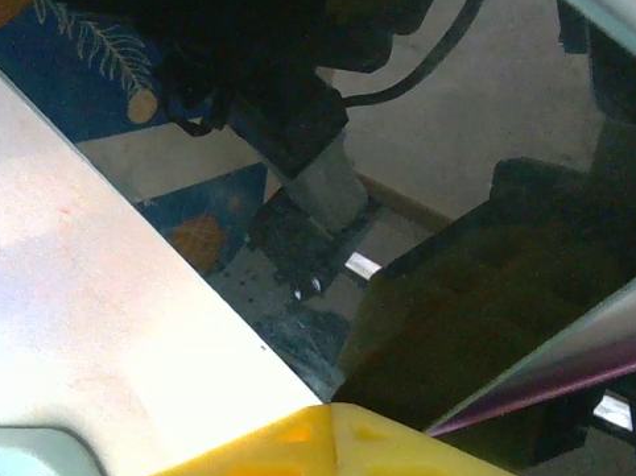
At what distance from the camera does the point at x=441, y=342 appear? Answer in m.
~0.085 m

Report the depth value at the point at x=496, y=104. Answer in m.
~0.074 m

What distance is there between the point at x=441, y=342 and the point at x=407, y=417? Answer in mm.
~16 mm

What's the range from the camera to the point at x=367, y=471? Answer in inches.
~2.7 in

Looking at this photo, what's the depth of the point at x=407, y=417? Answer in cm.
~9.0 cm

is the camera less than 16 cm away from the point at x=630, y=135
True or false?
True

